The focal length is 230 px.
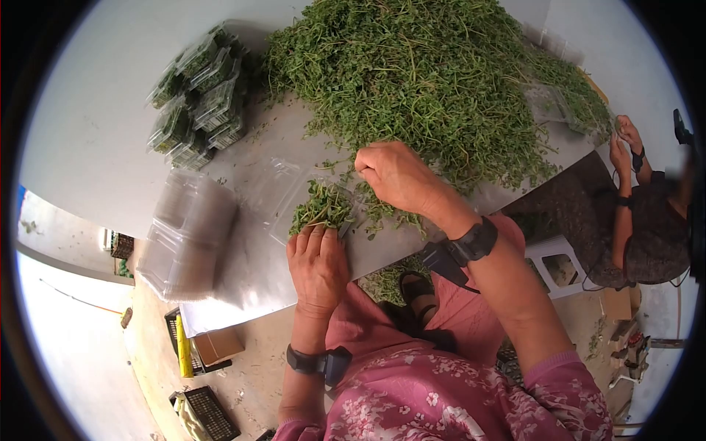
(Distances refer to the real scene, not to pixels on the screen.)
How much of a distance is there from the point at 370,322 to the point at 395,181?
359 millimetres

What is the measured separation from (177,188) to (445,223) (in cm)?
49.1

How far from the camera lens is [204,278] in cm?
35.1

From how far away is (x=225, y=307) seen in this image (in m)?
0.37

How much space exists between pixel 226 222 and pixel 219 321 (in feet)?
0.69

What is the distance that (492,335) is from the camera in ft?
1.00

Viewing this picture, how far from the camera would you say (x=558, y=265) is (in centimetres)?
94.8

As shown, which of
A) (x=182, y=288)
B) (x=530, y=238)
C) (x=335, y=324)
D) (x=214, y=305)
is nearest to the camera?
(x=182, y=288)

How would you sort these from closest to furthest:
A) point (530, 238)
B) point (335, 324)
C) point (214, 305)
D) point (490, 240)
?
point (490, 240) → point (214, 305) → point (335, 324) → point (530, 238)

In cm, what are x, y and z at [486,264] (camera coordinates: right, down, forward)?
(15.0, 4.5, 24.0)

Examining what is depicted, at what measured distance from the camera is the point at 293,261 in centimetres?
31.3

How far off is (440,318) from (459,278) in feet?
0.45

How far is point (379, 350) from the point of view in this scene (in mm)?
392

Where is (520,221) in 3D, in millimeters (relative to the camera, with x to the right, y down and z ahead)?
(900, -33, 1053)

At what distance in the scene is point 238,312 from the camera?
14.44 inches

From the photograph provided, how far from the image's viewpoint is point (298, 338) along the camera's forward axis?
298 millimetres

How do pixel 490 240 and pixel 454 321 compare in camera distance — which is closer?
pixel 490 240

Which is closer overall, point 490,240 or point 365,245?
point 490,240

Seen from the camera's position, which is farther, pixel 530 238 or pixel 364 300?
pixel 530 238

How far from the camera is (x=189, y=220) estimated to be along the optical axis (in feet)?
0.97

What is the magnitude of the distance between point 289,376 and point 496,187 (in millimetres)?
470

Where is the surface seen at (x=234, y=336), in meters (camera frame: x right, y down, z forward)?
(-0.798, 0.689, 1.139)

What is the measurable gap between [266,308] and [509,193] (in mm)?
481
